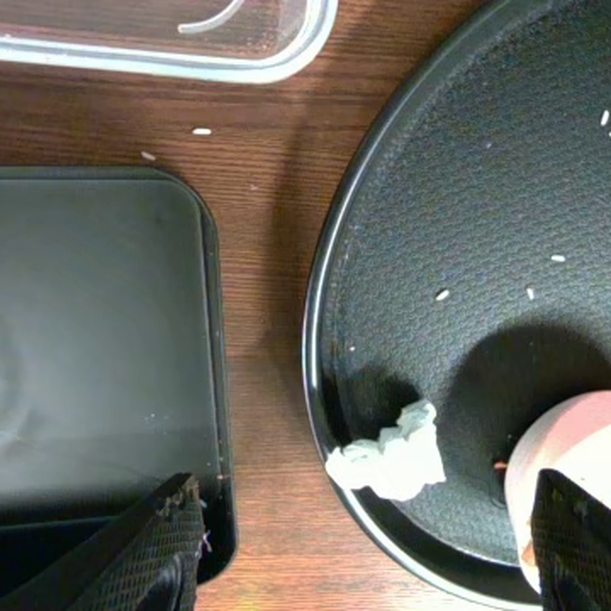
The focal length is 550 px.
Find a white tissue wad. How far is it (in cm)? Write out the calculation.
Pixel: (394, 464)
Opposite edges: (343, 487), (434, 439)
Apparent size = sqrt((434 - 343)^2 + (487 - 439)^2) = 103 px
Actual size ≈ 4.9 cm
Depth = focal length * actual size / apparent size = 550 * 4.9 / 103 = 26.2 cm
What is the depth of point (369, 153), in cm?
21.7
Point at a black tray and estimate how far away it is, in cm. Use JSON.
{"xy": [493, 180], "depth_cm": 24.7}
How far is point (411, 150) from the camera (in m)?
0.236
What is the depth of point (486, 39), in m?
0.221
